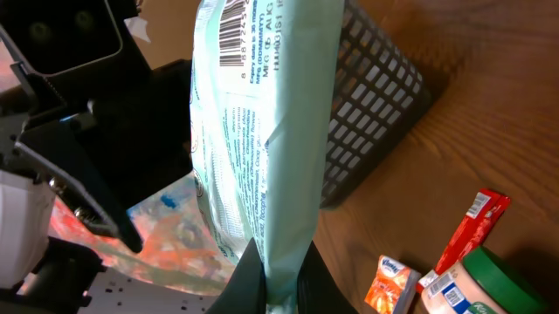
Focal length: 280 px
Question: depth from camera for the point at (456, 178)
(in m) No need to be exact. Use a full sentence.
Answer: The camera's distance to the point at (456, 178) comes out to 0.40 metres.

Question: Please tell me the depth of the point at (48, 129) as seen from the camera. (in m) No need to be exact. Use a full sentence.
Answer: The image puts the point at (48, 129) at a depth of 0.13 metres.

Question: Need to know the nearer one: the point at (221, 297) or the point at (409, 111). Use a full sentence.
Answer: Measured from the camera, the closer of the point at (221, 297) and the point at (409, 111) is the point at (221, 297).

